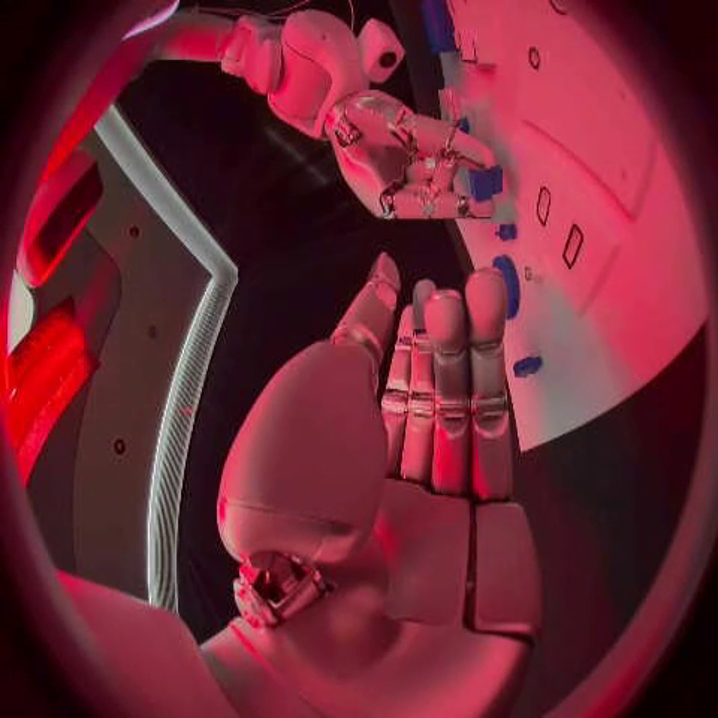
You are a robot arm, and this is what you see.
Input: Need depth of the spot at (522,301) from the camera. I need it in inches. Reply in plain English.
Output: The spot at (522,301) appears at a camera distance of 6.6 inches.
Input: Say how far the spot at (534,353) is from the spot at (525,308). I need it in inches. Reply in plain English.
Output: Going straight from the spot at (534,353) to the spot at (525,308) covers 1.5 inches.
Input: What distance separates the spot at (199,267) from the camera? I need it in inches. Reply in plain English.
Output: The spot at (199,267) is at a depth of 44.9 inches.
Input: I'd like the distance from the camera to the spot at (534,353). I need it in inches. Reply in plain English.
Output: From where the picture was taken, the spot at (534,353) is about 6.2 inches away.
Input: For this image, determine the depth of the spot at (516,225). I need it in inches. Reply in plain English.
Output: The depth at the spot at (516,225) is 5.7 inches.
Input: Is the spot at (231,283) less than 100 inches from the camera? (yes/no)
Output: Yes.
